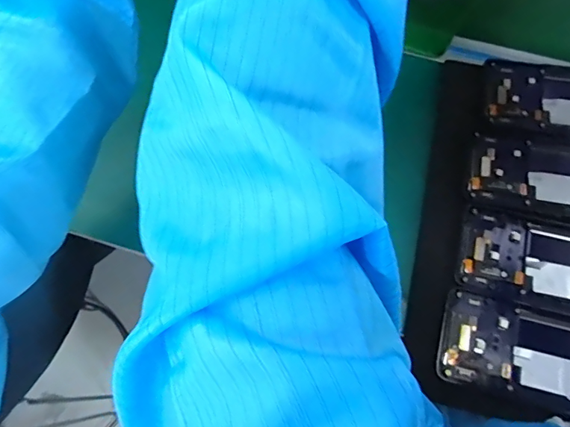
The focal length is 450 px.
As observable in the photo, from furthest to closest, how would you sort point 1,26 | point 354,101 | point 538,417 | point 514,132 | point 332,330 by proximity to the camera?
point 514,132
point 538,417
point 1,26
point 354,101
point 332,330

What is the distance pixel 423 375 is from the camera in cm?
38.6

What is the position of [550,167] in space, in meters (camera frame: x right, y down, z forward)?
(0.263, -0.046, 0.435)

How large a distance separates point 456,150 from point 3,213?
38.7 centimetres

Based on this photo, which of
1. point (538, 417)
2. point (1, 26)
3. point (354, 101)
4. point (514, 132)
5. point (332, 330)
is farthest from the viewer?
point (514, 132)

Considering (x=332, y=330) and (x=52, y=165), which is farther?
(x=52, y=165)

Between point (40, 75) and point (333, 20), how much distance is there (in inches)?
7.91

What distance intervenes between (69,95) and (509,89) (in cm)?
41.5

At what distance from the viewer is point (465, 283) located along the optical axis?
1.318 ft

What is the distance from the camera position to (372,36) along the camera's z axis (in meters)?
0.193

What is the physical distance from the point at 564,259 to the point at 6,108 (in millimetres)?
457

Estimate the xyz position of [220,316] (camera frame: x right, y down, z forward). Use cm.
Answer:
(-2.0, 3.2, 14.1)

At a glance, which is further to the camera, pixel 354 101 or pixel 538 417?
pixel 538 417

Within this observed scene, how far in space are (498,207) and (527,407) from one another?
0.571 feet

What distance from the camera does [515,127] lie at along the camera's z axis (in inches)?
17.64

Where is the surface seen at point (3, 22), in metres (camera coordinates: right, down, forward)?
(-0.170, -0.116, 0.273)

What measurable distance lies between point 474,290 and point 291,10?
32.1cm

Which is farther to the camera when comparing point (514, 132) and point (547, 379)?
point (514, 132)

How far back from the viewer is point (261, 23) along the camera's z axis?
0.163 metres

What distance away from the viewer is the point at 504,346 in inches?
15.09

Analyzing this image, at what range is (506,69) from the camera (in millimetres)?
468

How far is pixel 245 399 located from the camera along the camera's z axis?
0.128 meters

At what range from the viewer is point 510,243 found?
41.1cm
